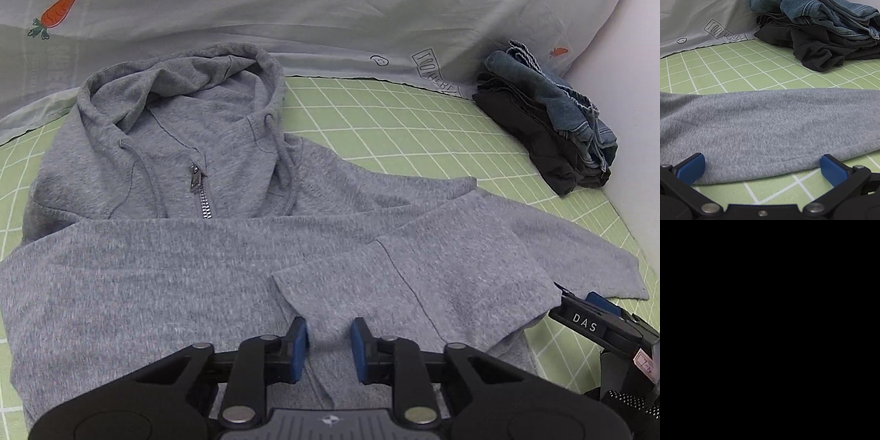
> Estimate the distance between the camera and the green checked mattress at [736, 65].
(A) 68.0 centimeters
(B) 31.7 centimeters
(B) 31.7 centimeters
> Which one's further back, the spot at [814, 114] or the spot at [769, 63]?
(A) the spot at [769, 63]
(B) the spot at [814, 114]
(A) the spot at [769, 63]
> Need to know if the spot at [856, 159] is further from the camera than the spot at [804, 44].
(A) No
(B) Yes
(A) No
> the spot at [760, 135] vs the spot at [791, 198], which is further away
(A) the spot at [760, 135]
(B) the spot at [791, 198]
(A) the spot at [760, 135]
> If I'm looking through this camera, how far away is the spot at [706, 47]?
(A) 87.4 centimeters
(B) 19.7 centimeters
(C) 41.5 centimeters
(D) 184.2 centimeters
(C) 41.5 centimeters
